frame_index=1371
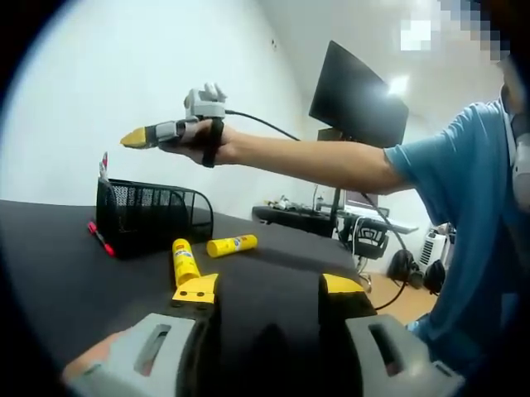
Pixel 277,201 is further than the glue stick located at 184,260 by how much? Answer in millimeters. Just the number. 1799
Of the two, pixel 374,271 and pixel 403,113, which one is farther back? pixel 374,271
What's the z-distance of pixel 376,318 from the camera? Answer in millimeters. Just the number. 52
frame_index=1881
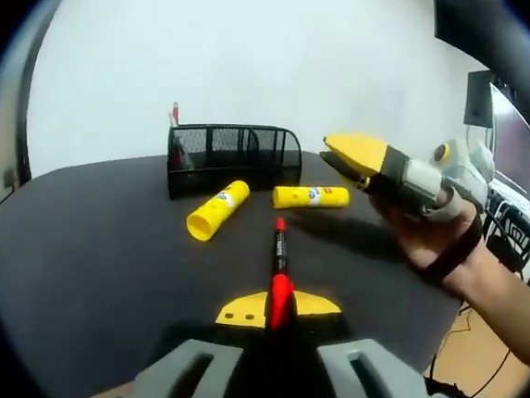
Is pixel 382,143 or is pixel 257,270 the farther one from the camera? pixel 257,270
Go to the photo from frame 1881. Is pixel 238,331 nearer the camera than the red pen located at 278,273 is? Yes
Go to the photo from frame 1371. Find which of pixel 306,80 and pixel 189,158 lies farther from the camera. pixel 306,80
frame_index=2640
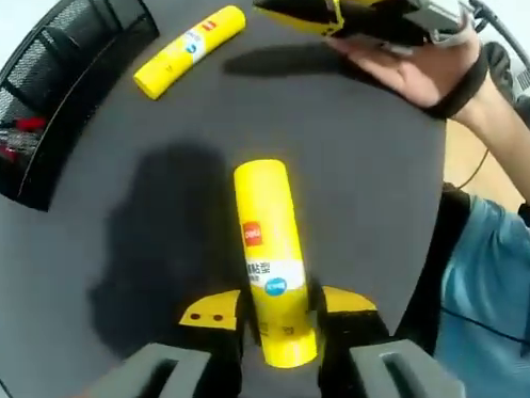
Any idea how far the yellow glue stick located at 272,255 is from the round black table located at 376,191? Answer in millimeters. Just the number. 86
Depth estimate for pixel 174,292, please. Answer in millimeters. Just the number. 129
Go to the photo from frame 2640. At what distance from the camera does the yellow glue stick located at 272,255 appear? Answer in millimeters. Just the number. 109
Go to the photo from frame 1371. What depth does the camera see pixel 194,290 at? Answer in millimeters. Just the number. 80
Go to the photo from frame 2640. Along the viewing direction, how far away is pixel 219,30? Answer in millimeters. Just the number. 153
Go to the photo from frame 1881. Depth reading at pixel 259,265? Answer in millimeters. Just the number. 163
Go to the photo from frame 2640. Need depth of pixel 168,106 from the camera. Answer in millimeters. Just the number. 159
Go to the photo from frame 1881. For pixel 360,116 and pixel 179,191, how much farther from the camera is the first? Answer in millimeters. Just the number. 551
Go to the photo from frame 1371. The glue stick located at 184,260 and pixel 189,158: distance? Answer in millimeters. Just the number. 675
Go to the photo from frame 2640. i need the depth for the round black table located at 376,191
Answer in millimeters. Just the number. 141
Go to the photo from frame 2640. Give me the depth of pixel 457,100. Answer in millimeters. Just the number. 125
